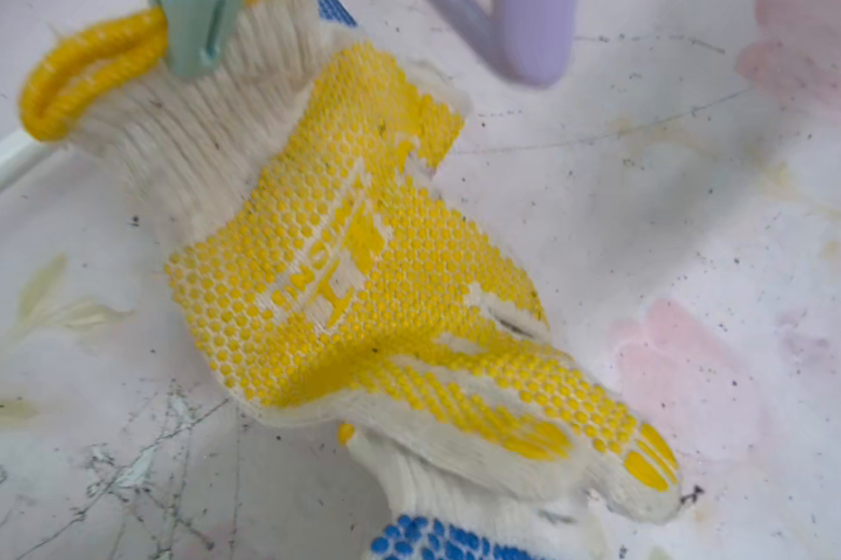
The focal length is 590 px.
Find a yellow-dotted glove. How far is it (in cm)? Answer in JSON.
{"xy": [361, 313], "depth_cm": 18.4}
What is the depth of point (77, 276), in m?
0.24
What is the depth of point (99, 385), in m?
0.22
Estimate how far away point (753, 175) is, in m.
0.28
